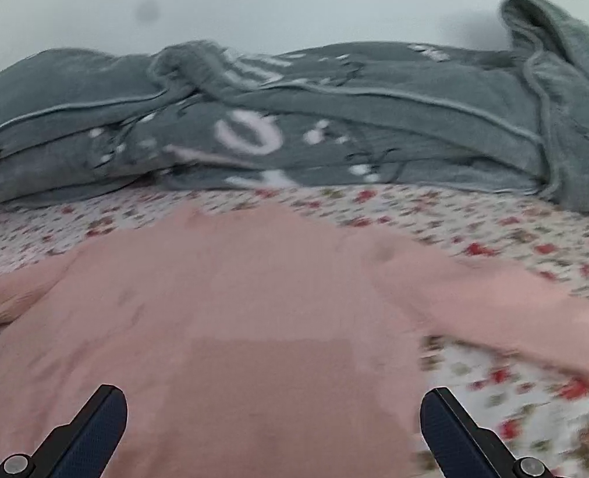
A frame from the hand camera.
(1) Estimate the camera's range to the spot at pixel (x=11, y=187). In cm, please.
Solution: about 53.2 centimeters
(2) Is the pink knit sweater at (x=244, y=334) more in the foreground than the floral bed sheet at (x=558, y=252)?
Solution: yes
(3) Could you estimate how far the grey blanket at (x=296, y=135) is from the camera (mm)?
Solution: about 491 millimeters
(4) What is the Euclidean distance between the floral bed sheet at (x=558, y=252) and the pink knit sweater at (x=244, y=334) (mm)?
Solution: about 355 millimeters
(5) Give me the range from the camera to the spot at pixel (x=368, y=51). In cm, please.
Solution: about 64.8 centimeters
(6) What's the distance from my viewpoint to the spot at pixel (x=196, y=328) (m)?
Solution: about 0.250 meters
